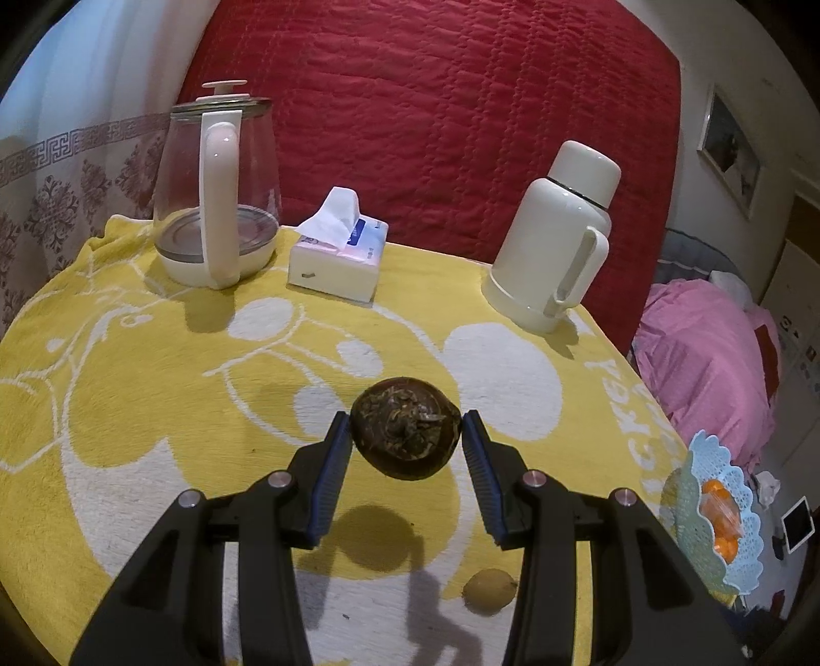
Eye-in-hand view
[request] Can I get the width of the dark brown fruit at (405, 427)?
[reply] The width across the dark brown fruit at (405, 427) works out to 1.7 inches.
[request] Please compare the small yellowish fruit at (489, 589) and the tissue box at (339, 261) and say which is nearer to the camera.
[reply] Comparing how far the small yellowish fruit at (489, 589) and the tissue box at (339, 261) are from the camera, the nearer is the small yellowish fruit.
[request] Report the point-to-point distance between the tabletop at (154, 370) and the cream thermos at (555, 240).
[reply] The 3D distance between the tabletop at (154, 370) and the cream thermos at (555, 240) comes to 16.2 inches.
